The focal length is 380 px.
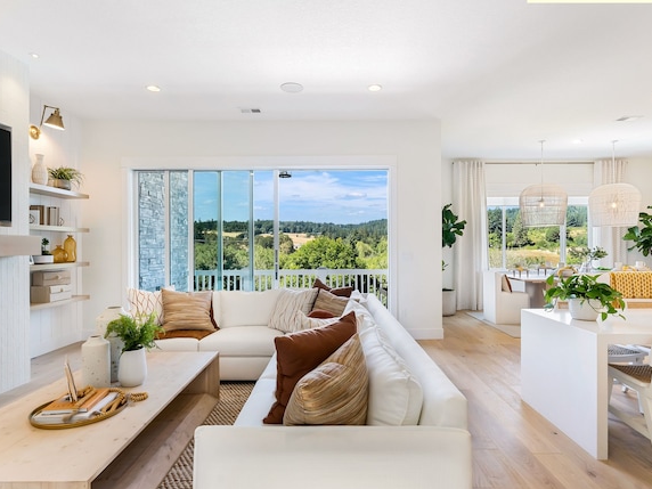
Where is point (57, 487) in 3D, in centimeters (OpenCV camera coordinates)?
(-91, 82, 129)

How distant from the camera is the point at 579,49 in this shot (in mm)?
3047

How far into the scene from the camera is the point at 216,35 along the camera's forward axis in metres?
2.96

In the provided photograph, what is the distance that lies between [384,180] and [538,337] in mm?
3481

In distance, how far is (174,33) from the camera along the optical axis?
2.95 meters

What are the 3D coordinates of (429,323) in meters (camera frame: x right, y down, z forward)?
(1.36, 1.04, 4.87)

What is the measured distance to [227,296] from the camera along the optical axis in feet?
12.6

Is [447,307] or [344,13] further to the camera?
[447,307]

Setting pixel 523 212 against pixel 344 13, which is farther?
pixel 523 212

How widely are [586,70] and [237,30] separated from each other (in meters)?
3.10

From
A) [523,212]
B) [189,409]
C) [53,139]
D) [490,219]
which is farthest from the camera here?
[490,219]

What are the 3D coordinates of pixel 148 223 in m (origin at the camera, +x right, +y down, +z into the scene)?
(-2.38, -0.27, 5.18)

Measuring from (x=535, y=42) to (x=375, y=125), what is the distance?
222cm

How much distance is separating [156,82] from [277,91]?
1181 mm

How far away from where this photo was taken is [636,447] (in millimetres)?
2106

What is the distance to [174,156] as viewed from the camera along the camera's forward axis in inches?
198

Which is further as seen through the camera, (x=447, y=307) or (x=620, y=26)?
(x=447, y=307)

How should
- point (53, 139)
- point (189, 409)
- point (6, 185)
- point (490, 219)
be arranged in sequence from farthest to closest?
point (490, 219) > point (53, 139) > point (6, 185) > point (189, 409)

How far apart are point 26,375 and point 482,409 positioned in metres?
3.99

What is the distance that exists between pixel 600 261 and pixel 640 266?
3.28m

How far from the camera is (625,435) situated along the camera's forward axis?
2.24 m

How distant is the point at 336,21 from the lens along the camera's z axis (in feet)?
8.96

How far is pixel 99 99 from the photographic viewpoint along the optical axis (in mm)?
4342
